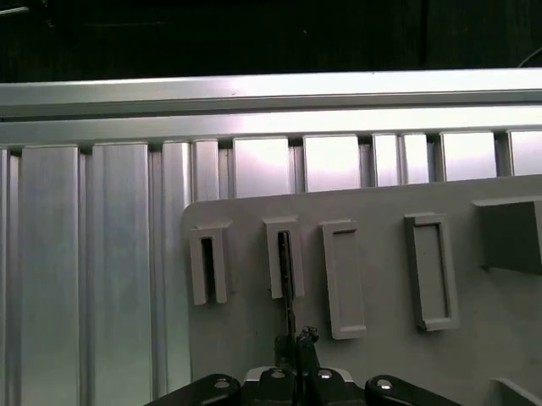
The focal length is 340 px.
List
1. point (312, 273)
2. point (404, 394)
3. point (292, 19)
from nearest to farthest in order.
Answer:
point (404, 394), point (312, 273), point (292, 19)

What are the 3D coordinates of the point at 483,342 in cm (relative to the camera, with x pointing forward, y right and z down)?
(17.8, 11.4, 7.2)

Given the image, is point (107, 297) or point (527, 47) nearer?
point (107, 297)

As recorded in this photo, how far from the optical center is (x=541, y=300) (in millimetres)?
180

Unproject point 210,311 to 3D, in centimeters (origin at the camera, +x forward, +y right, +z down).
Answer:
(17.7, -3.1, 5.5)

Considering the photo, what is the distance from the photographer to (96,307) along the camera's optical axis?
180 millimetres

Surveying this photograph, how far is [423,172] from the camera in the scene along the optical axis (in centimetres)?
18.8

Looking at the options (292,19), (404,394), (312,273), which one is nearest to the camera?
(404,394)

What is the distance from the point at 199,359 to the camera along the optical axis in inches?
6.92

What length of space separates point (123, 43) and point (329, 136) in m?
1.04

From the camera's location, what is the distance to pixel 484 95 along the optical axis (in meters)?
0.19

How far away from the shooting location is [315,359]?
13.2 centimetres

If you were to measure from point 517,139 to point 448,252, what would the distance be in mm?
84

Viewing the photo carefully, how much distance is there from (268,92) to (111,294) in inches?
5.53

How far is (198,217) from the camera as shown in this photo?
0.18 m

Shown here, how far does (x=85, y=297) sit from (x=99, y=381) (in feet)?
0.15

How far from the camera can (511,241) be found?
0.16 meters

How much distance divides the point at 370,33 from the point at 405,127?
992mm

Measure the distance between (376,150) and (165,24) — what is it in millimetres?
1040

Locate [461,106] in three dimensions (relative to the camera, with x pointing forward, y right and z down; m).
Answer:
(0.193, 0.111, -0.058)

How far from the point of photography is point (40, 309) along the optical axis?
0.18 m

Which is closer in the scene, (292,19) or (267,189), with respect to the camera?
(267,189)

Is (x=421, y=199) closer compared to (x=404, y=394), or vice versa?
(x=404, y=394)
